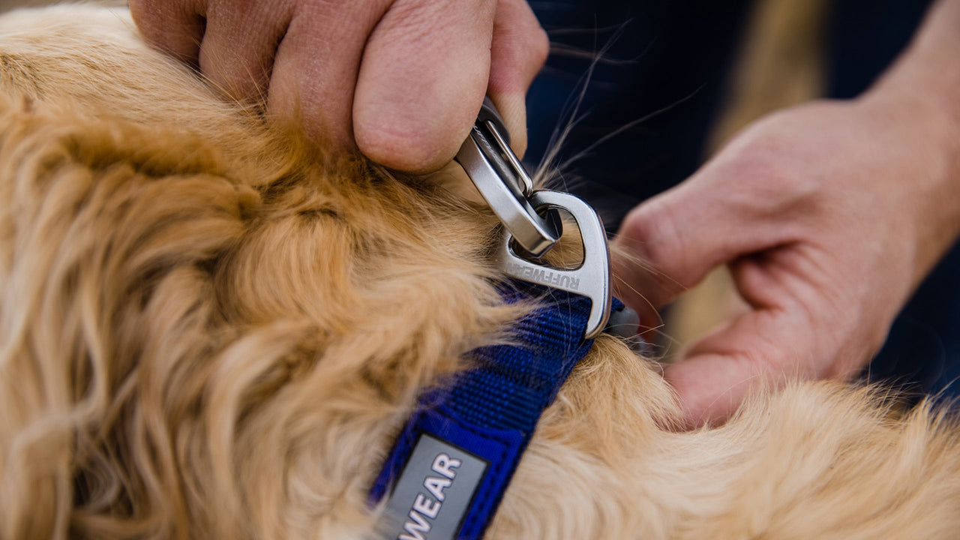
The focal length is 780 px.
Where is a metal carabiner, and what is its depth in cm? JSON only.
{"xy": [505, 183], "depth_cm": 18.2}
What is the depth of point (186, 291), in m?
0.16
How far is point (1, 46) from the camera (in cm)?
17.9
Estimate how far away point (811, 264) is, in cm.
24.8
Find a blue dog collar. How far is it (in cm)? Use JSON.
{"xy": [481, 424], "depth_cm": 16.2}
